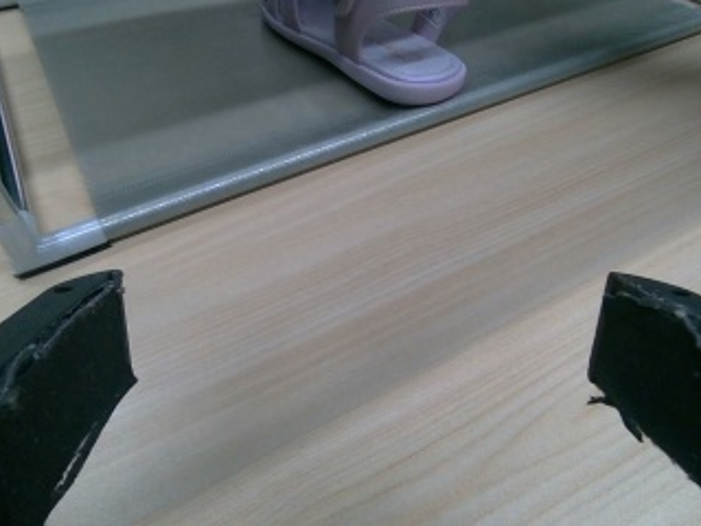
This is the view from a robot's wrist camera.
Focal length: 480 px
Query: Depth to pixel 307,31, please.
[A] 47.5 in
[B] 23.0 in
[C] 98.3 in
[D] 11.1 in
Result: D
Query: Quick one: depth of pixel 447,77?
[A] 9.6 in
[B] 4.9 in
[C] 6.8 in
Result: A
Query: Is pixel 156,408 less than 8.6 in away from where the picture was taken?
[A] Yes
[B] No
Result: A
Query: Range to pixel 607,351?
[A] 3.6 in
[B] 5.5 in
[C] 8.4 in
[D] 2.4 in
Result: A
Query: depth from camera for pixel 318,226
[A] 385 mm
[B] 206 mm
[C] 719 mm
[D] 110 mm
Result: B
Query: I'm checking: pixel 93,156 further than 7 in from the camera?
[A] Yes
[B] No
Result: A
